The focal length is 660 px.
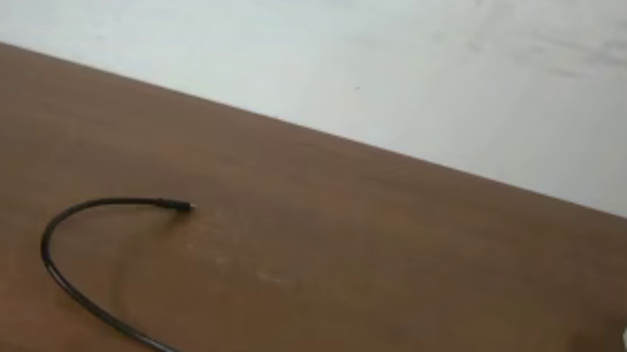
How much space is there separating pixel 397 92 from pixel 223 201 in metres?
0.21

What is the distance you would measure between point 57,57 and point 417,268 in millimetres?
444

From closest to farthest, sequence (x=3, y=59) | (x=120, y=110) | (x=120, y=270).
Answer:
(x=120, y=270) → (x=120, y=110) → (x=3, y=59)

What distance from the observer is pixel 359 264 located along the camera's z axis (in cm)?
45.6

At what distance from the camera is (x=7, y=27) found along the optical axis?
0.68 m

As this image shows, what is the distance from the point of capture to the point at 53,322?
34.3 cm

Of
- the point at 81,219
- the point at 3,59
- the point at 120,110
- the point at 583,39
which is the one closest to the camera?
the point at 81,219

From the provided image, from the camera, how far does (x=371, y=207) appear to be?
1.743 ft

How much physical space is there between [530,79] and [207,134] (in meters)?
0.29

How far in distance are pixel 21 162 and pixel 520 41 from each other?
0.42m

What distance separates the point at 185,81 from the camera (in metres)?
0.66

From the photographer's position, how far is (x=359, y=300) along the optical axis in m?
0.42

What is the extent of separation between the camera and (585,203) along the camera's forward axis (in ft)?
2.03

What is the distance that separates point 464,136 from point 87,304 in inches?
15.18

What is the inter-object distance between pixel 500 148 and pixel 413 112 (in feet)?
0.28

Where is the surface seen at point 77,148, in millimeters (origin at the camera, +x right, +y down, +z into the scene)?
(-189, -22, 516)

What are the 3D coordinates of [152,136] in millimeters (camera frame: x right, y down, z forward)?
(-140, -34, 565)

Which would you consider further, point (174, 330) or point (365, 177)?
point (365, 177)

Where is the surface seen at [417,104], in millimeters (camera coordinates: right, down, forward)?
(95, -66, 615)

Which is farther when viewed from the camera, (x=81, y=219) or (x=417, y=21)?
(x=417, y=21)

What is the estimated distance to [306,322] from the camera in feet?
1.27

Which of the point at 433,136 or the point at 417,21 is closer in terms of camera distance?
the point at 417,21

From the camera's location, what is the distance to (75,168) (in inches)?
19.29
